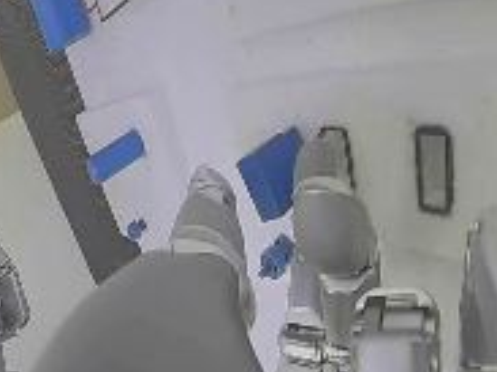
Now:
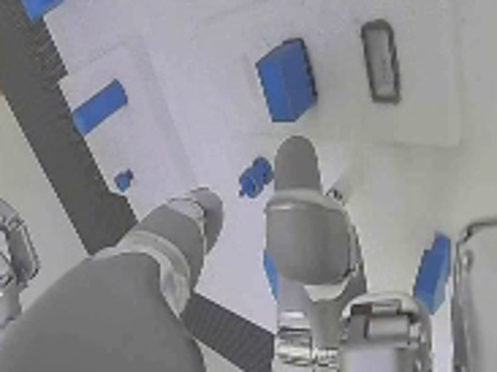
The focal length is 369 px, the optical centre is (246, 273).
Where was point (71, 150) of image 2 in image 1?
[86, 190]
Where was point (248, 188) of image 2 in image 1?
[269, 269]
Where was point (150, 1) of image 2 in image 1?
[177, 55]
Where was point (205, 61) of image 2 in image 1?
[232, 129]
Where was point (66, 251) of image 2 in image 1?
[73, 274]
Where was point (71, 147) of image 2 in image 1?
[86, 187]
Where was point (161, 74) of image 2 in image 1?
[183, 133]
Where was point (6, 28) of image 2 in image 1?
[27, 52]
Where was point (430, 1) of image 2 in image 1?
out of view
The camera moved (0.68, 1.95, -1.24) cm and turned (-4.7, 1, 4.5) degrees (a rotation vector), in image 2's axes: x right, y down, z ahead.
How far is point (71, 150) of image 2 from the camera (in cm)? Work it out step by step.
Match in image 1: (86, 190)
Lens distortion: too large to triangulate
Depth ~ 44.1 cm
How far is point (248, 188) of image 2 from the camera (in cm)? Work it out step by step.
Match in image 1: (269, 269)
Lens distortion: too large to triangulate
Depth ~ 19.7 cm
